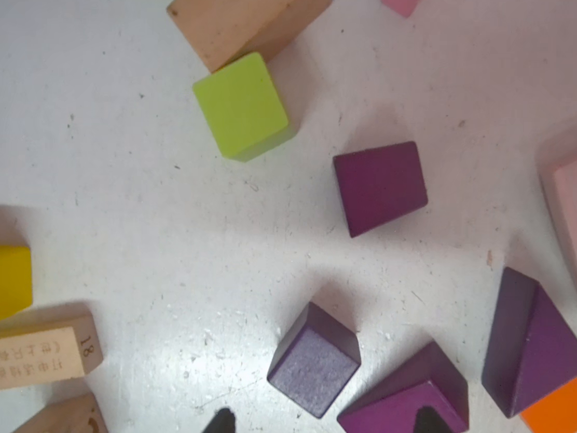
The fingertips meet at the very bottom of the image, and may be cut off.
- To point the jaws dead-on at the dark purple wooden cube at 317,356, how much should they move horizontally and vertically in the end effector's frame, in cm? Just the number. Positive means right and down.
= (-0.3, +2.4)
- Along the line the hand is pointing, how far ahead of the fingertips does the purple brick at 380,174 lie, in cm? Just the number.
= 7.4
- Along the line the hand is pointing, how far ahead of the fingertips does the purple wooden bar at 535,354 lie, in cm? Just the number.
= 4.8
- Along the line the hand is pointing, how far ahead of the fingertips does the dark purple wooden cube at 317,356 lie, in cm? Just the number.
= 4.9
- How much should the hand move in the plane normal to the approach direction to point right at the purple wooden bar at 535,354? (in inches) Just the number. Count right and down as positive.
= (+3.5, +0.9)
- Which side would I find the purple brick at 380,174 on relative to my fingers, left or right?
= right
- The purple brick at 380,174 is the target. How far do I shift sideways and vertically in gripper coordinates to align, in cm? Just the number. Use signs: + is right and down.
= (+2.2, -4.3)
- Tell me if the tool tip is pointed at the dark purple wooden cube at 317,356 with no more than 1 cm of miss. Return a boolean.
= false
